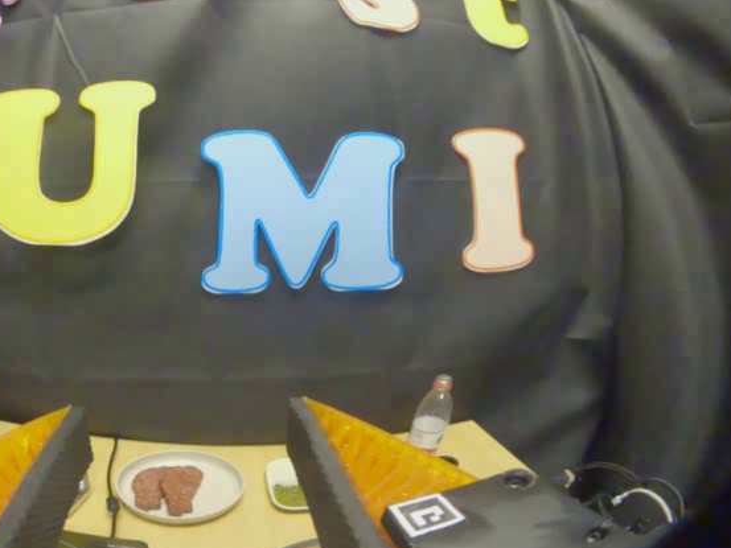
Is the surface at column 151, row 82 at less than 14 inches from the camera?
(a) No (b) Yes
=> (a)
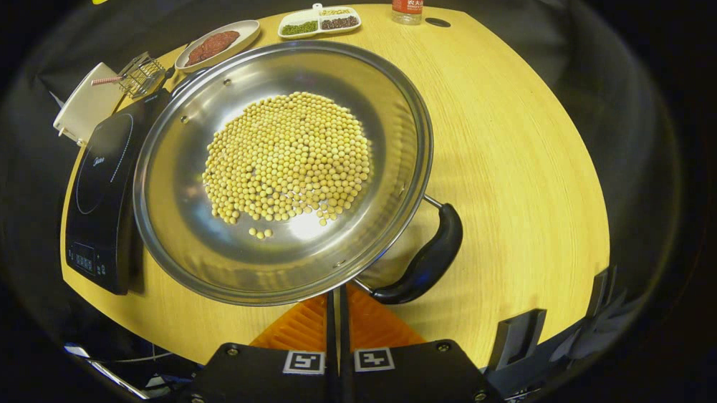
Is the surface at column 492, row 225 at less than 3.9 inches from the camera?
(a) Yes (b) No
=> (b)
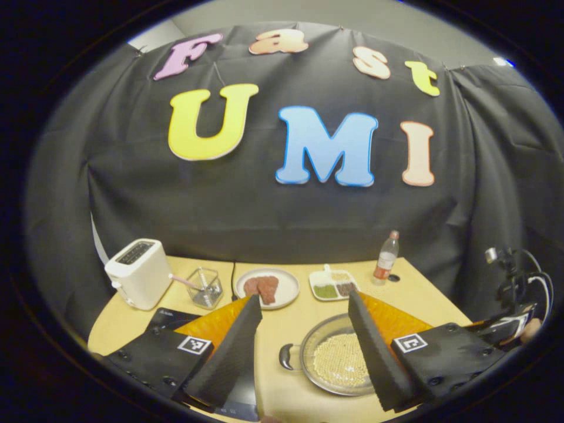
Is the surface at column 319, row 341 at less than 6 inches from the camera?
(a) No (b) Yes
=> (a)
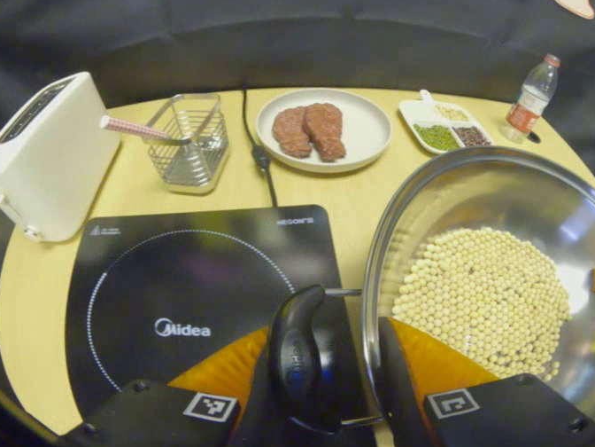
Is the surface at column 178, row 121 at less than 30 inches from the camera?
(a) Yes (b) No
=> (a)
